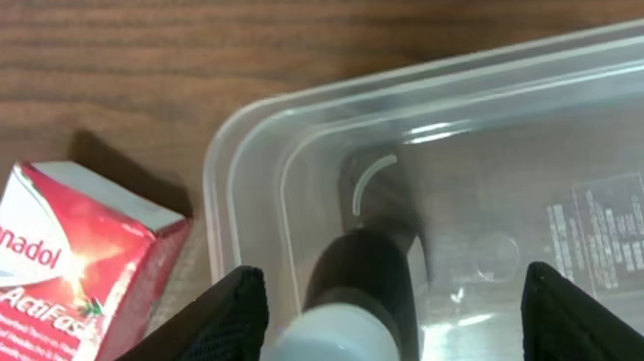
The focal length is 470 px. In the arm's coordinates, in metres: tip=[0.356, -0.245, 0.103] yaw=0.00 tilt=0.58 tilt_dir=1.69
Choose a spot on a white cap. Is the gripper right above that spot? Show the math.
White cap: at (336, 346)
Going straight down, the gripper lands at: (389, 256)
Offset right in the picture ≈ -0.008 m
Offset up in the picture ≈ -0.011 m
Picture right, in the arm's axes = (cos(yaw), sin(yaw)) = (cos(0.00), sin(0.00)) = (1.000, 0.000)
Picture up, in the arm's axes = (-sin(yaw), cos(yaw)) = (0.000, 1.000)
Move = offset right × picture right + offset up × picture up = -0.008 × (1.000, 0.000) + (-0.011) × (0.000, 1.000) = (-0.008, -0.011) m
Goal = tip + move = (0.356, -0.245) + (-0.008, -0.011) = (0.348, -0.256) m
Length of the move = √((-0.008)² + (-0.011)²) = 0.014 m
Lined up (within 0.02 m)? 0.014 < 0.02, so yes
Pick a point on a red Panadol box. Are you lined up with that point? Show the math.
Red Panadol box: at (79, 253)
Going straight down, the gripper lands at: (389, 256)
Offset right in the picture ≈ -0.127 m
Offset up in the picture ≈ -0.009 m
Picture right, in the arm's axes = (cos(yaw), sin(yaw)) = (cos(0.00), sin(0.00)) = (1.000, 0.000)
Picture up, in the arm's axes = (-sin(yaw), cos(yaw)) = (0.000, 1.000)
Move = offset right × picture right + offset up × picture up = -0.127 × (1.000, 0.000) + (-0.009) × (0.000, 1.000) = (-0.127, -0.009) m
Goal = tip + move = (0.356, -0.245) + (-0.127, -0.009) = (0.229, -0.254) m
Length of the move = √((-0.127)² + (-0.009)²) = 0.127 m
Lined up (within 0.02 m)? 0.127 ≥ 0.02, so no
